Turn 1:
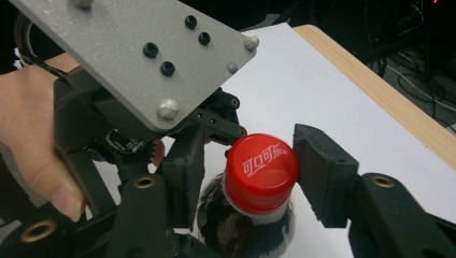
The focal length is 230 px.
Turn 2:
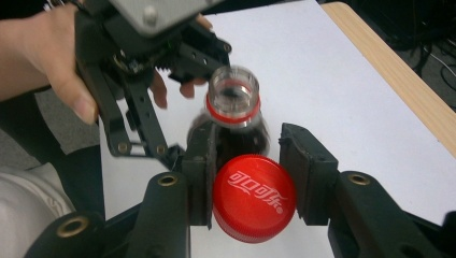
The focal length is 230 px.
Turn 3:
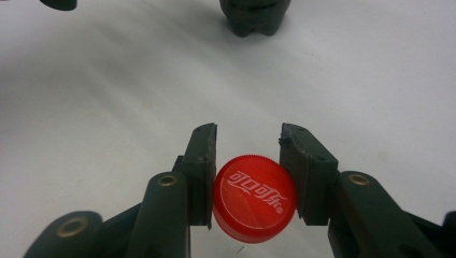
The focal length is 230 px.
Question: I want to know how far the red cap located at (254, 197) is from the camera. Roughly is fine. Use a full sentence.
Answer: The image puts the red cap located at (254, 197) at a depth of 7 cm.

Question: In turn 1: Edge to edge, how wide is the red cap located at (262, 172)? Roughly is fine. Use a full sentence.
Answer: The breadth of the red cap located at (262, 172) is about 3 cm.

